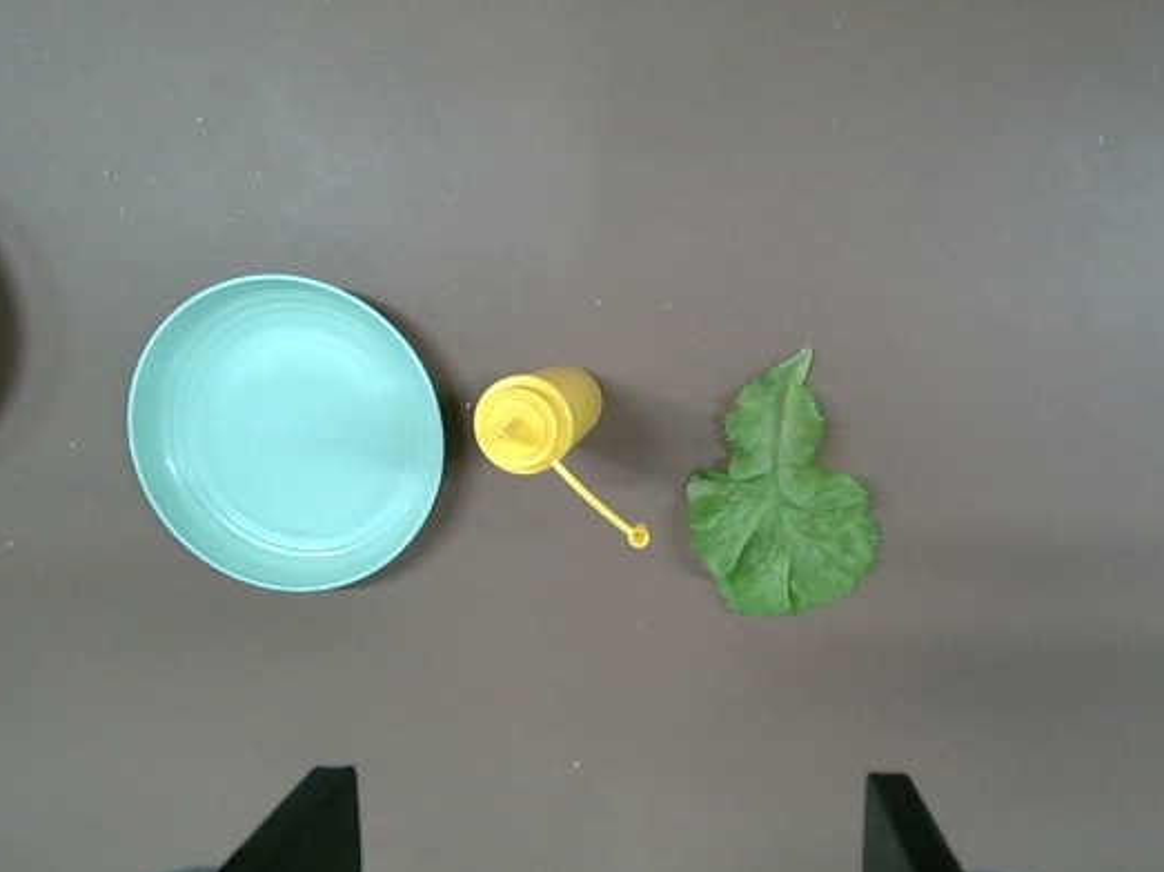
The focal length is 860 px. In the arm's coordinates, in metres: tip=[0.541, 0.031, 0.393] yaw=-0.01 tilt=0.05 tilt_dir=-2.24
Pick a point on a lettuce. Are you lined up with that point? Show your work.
Lettuce: pixel (786, 508)
Where the gripper would land: (674, 473)
Error right in the picture ≈ 0.071 m
Error up in the picture ≈ -0.020 m
Picture right, in the arm's axes = (cos(yaw), sin(yaw)) = (cos(-0.01), sin(-0.01)) = (1.000, -0.010)
Picture up, in the arm's axes = (-sin(yaw), cos(yaw)) = (0.010, 1.000)
Move = error right * picture right + error up * picture up = 0.071 * (1.000, -0.010) + (-0.020) * (0.010, 1.000) = (0.071, -0.021) m
Goal = tip + move = (0.541, 0.031) + (0.071, -0.021) = (0.612, 0.010) m
Length of the move = sqrt(0.071^2 + (-0.021)^2) = 0.074 m
Lined up (within 0.02 m)? 0.074 >= 0.02, so no
